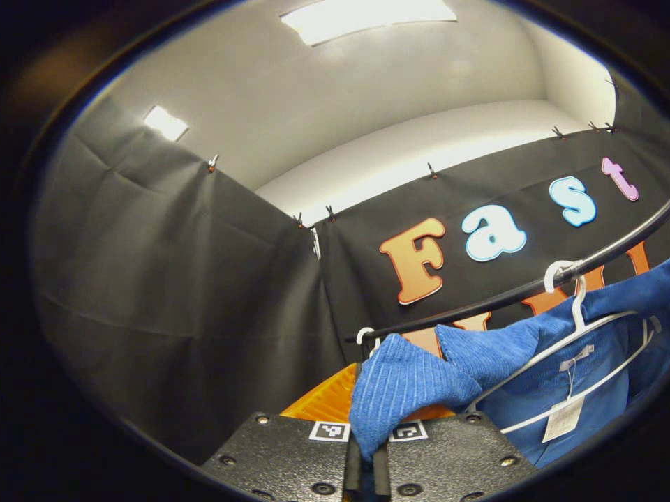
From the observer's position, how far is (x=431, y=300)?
67.6 centimetres

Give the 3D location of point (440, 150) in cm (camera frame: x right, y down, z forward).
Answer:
(72.9, -83.8, 133.4)

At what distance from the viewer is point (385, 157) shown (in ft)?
5.23

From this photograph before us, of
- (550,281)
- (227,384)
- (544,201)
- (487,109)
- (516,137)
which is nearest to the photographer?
(550,281)

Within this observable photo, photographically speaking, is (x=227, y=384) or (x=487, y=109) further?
(x=487, y=109)

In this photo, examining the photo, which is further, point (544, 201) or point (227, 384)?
point (544, 201)

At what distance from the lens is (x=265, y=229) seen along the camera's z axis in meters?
0.82

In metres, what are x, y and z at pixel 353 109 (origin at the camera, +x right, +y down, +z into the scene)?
(0.102, -1.398, 1.565)

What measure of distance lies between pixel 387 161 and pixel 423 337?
4.776 ft

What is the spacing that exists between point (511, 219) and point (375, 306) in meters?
0.63

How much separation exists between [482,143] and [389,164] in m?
0.74

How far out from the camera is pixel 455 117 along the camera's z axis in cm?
138.5

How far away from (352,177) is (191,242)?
1.42m

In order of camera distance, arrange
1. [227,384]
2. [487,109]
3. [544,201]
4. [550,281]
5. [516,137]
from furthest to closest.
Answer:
[487,109], [516,137], [544,201], [227,384], [550,281]

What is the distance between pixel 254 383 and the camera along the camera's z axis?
1.527ft

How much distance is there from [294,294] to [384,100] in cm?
188.5

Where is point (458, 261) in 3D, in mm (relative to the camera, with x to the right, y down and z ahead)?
(416, 38, 674)

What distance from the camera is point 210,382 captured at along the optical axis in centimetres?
37.0

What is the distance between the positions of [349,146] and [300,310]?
177.8 centimetres

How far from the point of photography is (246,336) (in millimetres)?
539

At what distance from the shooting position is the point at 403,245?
32.11 inches

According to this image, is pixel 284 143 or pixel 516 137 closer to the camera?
pixel 516 137

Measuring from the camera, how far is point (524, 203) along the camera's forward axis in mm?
585
